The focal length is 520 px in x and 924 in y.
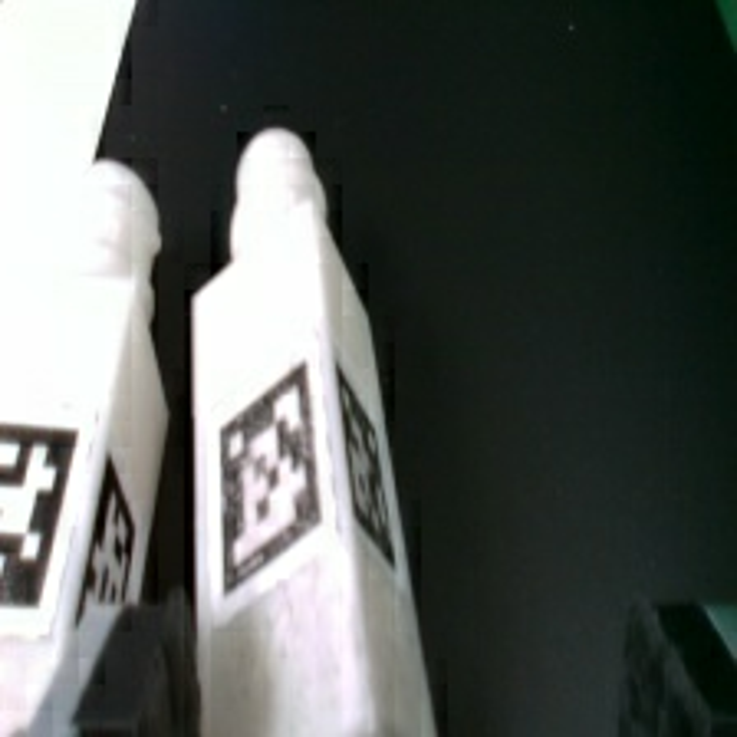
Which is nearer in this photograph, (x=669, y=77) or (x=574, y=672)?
(x=574, y=672)

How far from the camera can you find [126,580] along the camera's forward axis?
0.111m

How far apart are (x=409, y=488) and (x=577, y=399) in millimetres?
52

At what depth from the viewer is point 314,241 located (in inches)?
4.01

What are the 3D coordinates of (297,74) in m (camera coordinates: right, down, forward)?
(-0.027, -0.058, 0.186)

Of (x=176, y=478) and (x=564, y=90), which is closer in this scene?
(x=176, y=478)

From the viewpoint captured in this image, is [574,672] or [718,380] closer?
[574,672]

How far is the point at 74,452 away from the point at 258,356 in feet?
0.113

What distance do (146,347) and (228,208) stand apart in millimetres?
51

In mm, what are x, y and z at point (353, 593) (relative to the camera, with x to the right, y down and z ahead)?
(-3, 22, 86)

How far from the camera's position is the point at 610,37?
0.688 ft

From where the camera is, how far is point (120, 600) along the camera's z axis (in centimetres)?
10.8

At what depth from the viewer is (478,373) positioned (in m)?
0.147

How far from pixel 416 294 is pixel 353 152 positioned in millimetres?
39

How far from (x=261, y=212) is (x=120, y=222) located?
0.033 metres

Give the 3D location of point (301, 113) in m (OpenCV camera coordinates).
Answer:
(-0.025, -0.048, 0.179)

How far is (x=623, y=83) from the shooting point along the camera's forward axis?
0.199 metres

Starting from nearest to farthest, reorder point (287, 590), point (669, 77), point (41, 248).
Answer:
1. point (287, 590)
2. point (41, 248)
3. point (669, 77)

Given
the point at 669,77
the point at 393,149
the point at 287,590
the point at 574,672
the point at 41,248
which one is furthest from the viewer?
the point at 669,77

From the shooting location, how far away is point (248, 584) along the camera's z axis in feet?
0.313

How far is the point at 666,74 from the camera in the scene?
203 millimetres

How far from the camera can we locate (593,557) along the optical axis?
0.130 metres

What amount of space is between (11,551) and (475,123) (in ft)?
0.500
